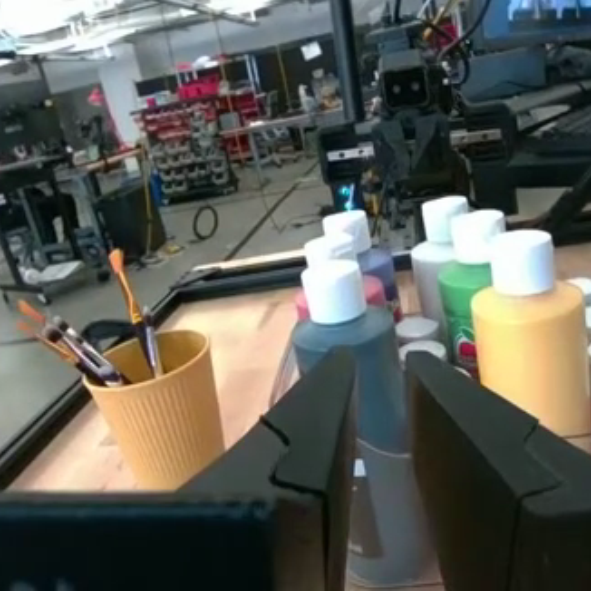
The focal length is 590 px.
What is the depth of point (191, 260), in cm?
314.4
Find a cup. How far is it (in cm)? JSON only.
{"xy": [162, 410], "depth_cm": 36.3}
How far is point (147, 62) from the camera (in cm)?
441.0
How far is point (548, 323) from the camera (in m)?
0.243
